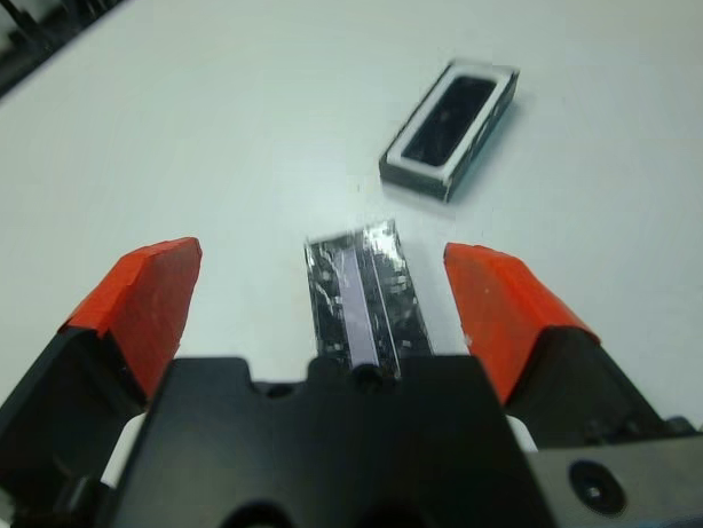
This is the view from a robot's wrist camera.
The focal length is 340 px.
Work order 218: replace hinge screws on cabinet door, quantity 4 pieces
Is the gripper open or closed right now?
The gripper is open.
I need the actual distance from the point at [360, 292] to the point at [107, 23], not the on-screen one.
49.7 cm
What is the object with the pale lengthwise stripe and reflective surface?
A shiny dark rectangular item
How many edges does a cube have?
A cube has twelve edges.
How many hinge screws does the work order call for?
The work order calls for 4 pieces.
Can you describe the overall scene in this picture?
A black gripper with orange-red fingertips is over a plain white surface. A shiny dark rectangular item with a pale stripe lies near the gripper, and a small box-like object with a white border and dark center sits farther away. Part of some dark equipment shows in the top left corner.
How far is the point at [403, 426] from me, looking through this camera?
4.8 cm
